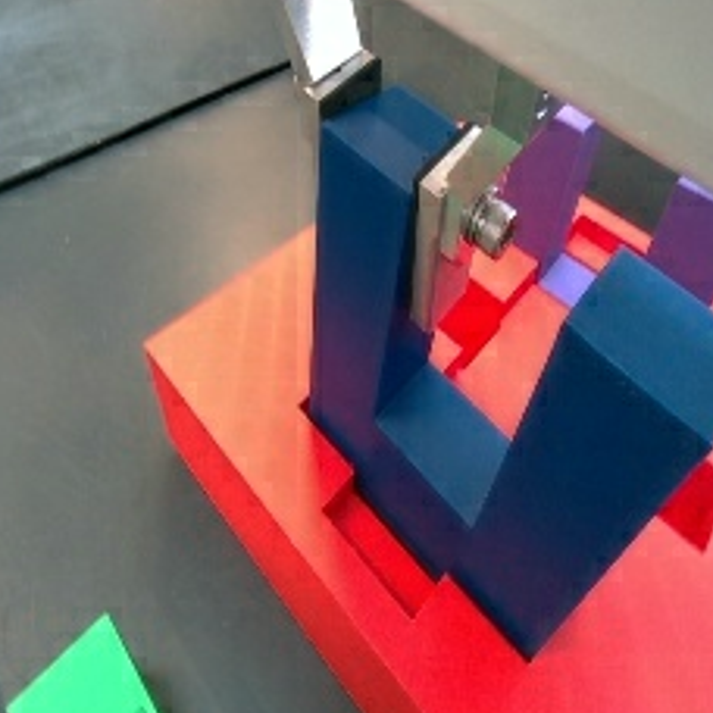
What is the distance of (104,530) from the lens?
8.57 inches

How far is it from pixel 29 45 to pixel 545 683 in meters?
0.438

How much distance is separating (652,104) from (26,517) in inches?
10.06

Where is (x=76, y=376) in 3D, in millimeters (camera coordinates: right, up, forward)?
(-150, -8, 262)

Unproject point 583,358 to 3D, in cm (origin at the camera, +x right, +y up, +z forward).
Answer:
(4.6, 0.0, 9.8)

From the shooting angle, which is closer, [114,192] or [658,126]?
[658,126]

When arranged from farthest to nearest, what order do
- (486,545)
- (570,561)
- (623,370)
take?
(486,545), (570,561), (623,370)

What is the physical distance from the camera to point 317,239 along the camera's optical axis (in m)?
0.147

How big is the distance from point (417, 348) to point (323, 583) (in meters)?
0.064

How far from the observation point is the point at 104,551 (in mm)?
212

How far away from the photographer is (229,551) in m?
0.215

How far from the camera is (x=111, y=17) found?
1.274 ft

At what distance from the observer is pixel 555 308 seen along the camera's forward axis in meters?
0.246

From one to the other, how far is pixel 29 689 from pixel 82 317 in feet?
0.593

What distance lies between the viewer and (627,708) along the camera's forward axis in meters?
0.139

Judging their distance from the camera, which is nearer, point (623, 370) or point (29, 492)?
point (623, 370)

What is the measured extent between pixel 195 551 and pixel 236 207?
199 millimetres

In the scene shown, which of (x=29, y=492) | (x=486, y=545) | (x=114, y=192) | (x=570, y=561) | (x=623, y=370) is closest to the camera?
(x=623, y=370)

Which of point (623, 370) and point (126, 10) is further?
point (126, 10)

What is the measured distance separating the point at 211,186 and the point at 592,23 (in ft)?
1.100

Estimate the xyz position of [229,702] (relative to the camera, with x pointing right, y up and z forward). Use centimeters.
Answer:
(-4.8, -9.8, 18.4)

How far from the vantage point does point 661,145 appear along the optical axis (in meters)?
0.065

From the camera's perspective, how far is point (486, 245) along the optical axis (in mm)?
113
